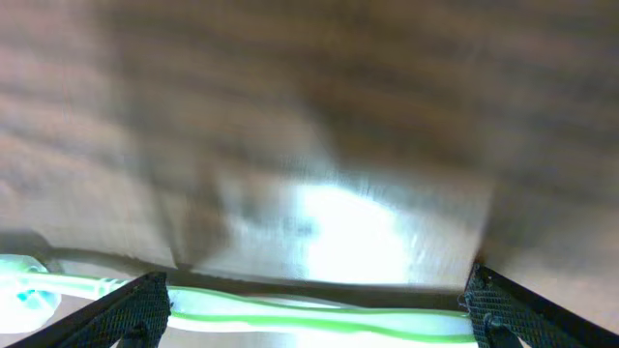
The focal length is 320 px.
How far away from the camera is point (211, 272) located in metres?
0.105

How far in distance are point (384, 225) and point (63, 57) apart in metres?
0.094

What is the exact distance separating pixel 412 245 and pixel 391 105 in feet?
0.140

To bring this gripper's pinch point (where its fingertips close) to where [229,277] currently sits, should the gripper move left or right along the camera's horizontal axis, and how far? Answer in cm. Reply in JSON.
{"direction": "left", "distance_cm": 2.7}

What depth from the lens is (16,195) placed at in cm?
9.7

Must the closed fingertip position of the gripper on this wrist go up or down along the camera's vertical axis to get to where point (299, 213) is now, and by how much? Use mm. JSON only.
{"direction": "up", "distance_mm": 23}

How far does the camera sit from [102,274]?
11.1 centimetres

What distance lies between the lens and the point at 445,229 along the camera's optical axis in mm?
89

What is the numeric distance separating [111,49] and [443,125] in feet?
0.268

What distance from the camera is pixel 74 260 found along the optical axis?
10.9cm

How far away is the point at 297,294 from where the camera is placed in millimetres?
107

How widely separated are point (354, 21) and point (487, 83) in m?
0.033

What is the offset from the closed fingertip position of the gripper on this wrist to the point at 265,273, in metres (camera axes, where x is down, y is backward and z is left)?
(-0.001, -0.008, 0.014)

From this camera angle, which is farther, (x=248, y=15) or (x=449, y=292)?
(x=449, y=292)

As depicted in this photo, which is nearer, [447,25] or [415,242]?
[447,25]

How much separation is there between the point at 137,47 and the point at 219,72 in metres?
0.020

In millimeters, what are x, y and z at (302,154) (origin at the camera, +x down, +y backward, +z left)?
(-5, -82, 2)

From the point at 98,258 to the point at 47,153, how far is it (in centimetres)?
4.0

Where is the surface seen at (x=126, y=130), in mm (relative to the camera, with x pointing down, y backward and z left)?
(-12, -84, 50)

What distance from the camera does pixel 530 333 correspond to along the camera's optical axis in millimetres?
64

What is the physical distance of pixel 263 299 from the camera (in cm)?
10.9

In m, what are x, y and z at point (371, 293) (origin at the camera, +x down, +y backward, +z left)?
(0.039, -0.103, -0.020)

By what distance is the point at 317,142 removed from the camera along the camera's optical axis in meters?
0.081

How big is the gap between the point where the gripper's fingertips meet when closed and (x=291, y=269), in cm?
0.9

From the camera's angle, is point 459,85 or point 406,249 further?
point 406,249
